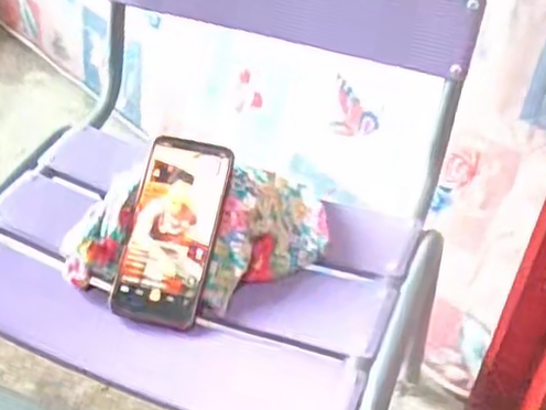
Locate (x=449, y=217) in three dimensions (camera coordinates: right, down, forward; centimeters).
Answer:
(22.8, 1.6, 96.3)

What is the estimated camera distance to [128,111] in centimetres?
151.9

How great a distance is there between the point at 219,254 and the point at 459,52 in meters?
0.293

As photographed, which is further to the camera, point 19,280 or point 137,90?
point 137,90

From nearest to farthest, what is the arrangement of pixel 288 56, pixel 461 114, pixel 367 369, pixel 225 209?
pixel 367 369 < pixel 225 209 < pixel 461 114 < pixel 288 56

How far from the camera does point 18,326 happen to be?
61.7cm

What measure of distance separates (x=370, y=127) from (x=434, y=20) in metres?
0.322

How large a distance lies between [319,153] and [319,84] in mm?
105

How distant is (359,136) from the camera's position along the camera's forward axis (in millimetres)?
1027

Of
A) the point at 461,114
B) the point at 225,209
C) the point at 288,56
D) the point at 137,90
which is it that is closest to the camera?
the point at 225,209

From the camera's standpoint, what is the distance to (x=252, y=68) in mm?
1159

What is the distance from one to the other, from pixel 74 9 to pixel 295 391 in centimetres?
120.2

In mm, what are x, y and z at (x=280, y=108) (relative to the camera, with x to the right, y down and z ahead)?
(11, -149, 1147)

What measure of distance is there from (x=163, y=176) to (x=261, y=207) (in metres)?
0.093

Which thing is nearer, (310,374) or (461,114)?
(310,374)

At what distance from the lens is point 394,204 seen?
102.1cm

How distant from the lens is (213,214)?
0.653 meters

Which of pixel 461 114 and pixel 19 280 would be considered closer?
pixel 19 280

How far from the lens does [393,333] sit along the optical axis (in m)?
0.623

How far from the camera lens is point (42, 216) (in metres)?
0.742

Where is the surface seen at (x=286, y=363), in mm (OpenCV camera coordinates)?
(11, 130, 609)

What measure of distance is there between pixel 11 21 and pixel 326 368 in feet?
4.944

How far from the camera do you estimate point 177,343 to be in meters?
0.628
